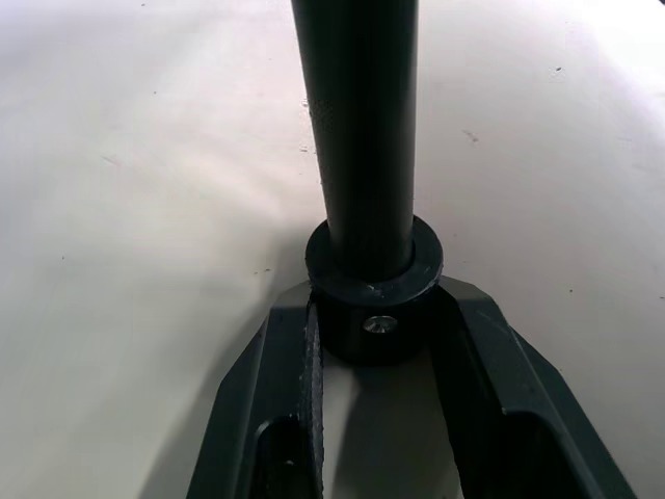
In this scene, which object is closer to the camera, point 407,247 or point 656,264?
point 407,247

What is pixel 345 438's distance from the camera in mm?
86

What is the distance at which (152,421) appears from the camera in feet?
0.287

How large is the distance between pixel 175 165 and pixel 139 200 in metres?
0.019

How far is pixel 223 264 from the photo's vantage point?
11.3 cm

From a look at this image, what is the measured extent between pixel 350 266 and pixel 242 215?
0.058 metres

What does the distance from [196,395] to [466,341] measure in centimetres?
5.9

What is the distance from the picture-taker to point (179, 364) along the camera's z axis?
0.095m

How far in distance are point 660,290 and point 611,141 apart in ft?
0.232

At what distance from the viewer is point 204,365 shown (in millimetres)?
95

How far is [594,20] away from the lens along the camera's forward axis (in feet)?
0.720

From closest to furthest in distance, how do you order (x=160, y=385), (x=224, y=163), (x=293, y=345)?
(x=293, y=345) → (x=160, y=385) → (x=224, y=163)

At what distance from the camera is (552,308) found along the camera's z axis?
10.3 centimetres

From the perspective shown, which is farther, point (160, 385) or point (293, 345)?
point (160, 385)

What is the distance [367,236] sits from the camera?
0.072 metres

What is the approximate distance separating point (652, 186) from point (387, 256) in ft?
0.381

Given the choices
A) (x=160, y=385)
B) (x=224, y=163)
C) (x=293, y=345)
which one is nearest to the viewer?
(x=293, y=345)

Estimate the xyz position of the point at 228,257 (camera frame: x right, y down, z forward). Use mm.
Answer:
(-29, 2, 115)

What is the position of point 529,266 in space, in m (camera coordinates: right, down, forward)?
(0.054, 0.005, 0.112)

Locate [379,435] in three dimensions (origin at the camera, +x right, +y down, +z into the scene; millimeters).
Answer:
(10, 39, 86)

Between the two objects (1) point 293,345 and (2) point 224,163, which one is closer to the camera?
(1) point 293,345

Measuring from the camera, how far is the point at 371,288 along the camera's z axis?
0.077 m
